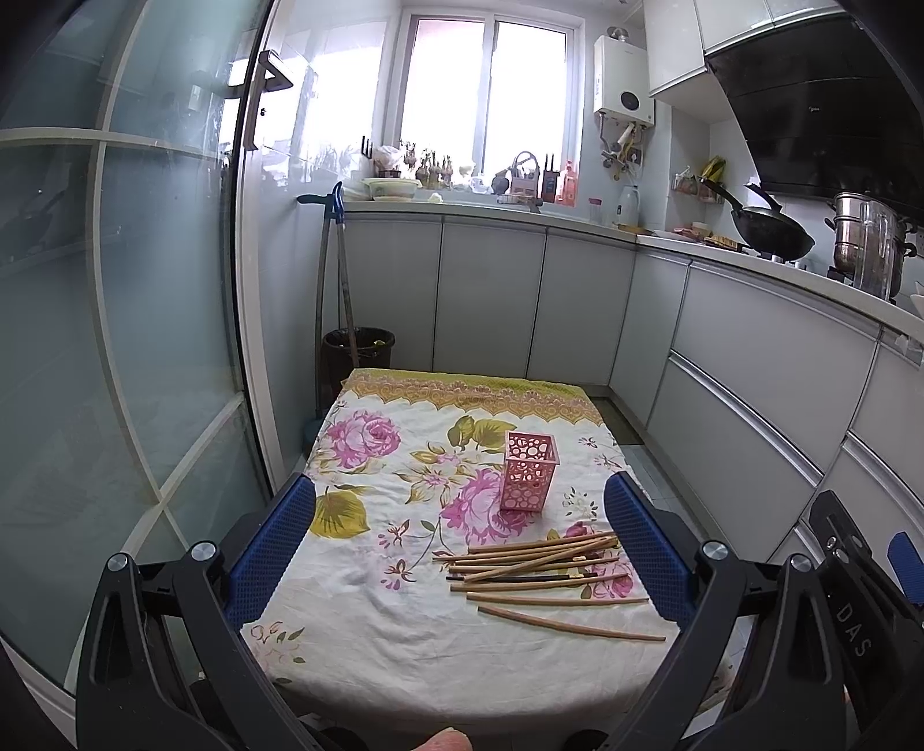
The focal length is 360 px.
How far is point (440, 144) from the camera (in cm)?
166.9
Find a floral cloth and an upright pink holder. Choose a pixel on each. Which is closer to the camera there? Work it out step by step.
Floral cloth: pixel (358, 636), depth ≈ 29.3 cm
Upright pink holder: pixel (529, 471), depth ≈ 47.8 cm
Comparison: 29.3 < 47.8
Closer to the camera: floral cloth
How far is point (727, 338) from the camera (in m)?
0.78
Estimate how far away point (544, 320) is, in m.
1.40
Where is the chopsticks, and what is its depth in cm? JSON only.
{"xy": [543, 569], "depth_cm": 40.5}
